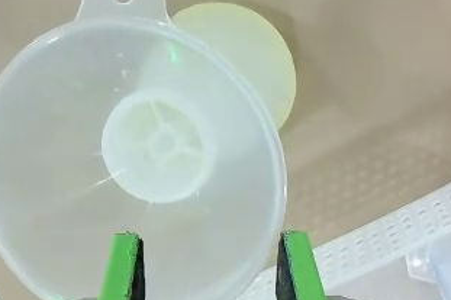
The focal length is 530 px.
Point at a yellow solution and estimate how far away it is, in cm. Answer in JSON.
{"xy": [257, 54], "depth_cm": 34.5}
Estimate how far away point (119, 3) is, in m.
0.149
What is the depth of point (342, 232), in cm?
37.6
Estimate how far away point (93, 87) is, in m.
0.183
